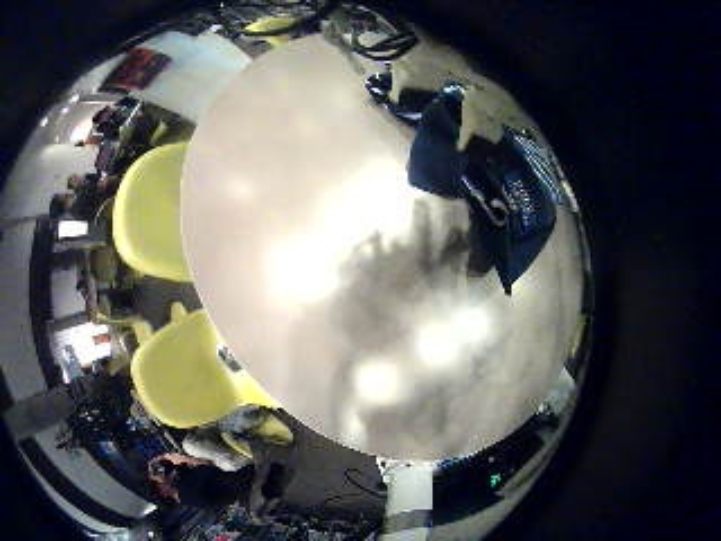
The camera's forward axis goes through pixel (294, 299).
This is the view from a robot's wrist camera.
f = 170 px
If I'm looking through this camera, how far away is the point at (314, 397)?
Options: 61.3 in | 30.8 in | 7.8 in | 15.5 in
7.8 in
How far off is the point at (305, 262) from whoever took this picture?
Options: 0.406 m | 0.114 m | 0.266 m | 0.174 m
0.174 m
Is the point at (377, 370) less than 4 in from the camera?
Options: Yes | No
No
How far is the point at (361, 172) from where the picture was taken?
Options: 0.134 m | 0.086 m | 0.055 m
0.134 m
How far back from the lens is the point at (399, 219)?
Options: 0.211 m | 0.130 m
0.130 m
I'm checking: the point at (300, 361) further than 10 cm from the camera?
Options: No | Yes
Yes
